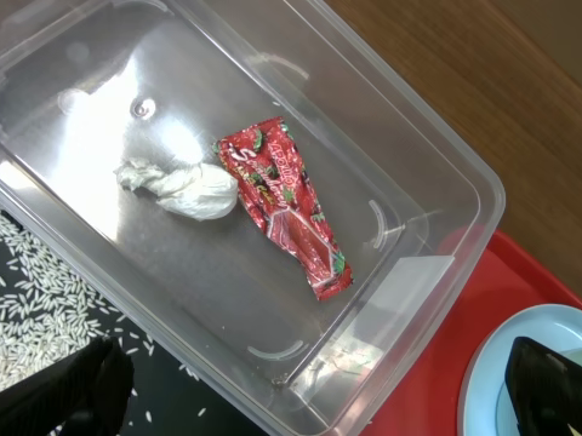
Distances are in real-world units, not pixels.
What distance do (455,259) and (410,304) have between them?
0.036 meters

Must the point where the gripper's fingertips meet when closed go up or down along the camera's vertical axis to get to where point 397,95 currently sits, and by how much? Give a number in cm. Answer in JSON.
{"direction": "up", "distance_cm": 10.6}

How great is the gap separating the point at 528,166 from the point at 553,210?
48 mm

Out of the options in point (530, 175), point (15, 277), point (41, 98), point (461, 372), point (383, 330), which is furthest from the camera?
point (530, 175)

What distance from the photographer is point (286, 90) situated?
0.311m

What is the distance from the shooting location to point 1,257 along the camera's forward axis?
253 mm

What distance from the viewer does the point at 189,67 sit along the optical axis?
1.004 feet

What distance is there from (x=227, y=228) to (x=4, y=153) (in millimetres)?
150

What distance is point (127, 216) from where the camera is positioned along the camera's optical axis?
0.275 meters

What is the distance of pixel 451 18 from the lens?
14.91 inches

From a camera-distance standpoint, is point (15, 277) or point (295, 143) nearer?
point (15, 277)

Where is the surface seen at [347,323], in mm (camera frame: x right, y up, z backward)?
(41, -76, -281)

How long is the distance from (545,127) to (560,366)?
386mm

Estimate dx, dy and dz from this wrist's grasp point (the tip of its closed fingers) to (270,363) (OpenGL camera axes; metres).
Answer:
(-0.020, -0.067, -0.177)

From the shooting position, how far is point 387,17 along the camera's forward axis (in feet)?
1.189

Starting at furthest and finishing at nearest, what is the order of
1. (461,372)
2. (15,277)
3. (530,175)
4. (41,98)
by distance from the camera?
(530,175) > (461,372) > (41,98) > (15,277)

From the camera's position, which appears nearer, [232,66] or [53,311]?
[53,311]

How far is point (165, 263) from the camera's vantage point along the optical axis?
0.895 ft

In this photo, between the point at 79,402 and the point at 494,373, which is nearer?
the point at 79,402

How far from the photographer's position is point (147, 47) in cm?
30.3

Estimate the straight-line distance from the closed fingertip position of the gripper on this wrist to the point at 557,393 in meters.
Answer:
0.051

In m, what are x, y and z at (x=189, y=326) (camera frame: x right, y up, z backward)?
(-0.064, -0.069, -0.254)

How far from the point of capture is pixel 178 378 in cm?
26.0

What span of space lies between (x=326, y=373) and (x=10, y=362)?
0.189 meters

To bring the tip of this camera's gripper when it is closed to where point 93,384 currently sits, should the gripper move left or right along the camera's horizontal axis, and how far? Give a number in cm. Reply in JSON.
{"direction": "left", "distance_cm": 4.7}

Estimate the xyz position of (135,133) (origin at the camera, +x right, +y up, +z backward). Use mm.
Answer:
(-110, 60, -288)

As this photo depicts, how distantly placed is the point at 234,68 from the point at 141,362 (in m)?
0.223
